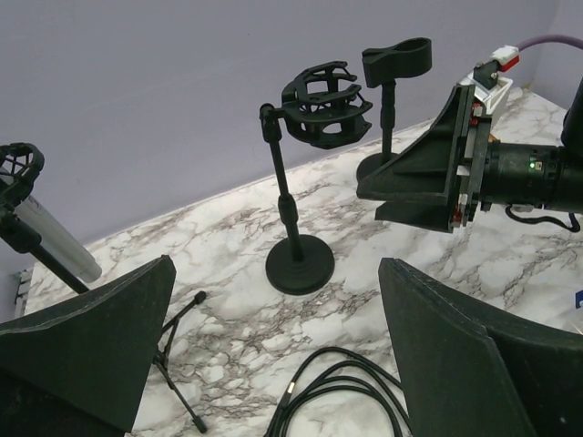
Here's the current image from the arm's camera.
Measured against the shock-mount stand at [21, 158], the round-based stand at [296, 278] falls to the right in the image.
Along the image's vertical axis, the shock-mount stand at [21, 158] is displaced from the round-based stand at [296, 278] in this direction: up.
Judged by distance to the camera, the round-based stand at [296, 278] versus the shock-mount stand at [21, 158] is farther.
